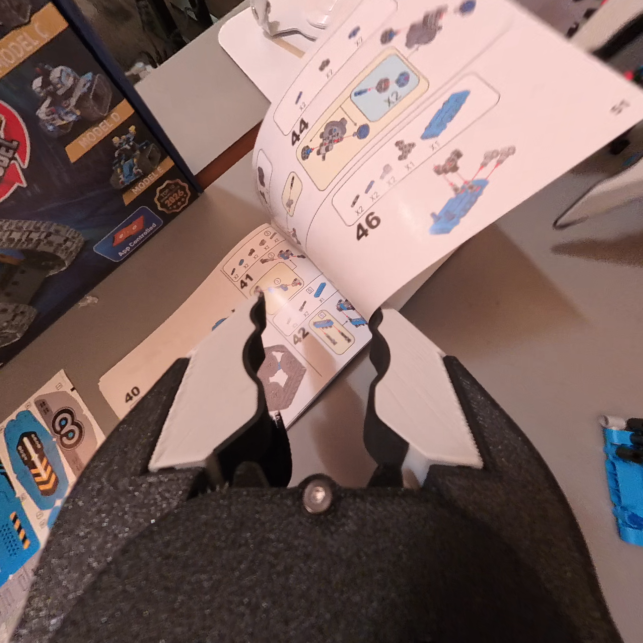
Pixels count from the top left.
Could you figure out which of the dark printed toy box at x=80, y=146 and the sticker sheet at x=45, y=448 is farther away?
The sticker sheet lies farther out.

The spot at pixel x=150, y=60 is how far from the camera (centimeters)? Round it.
Estimated at 113 cm.

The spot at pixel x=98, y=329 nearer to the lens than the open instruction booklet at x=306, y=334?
No

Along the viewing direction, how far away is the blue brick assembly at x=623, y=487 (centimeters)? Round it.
15 cm from the camera.

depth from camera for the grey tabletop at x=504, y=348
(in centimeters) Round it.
Approximately 18 cm.

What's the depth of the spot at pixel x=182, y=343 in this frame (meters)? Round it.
I'd estimate 0.21 m.

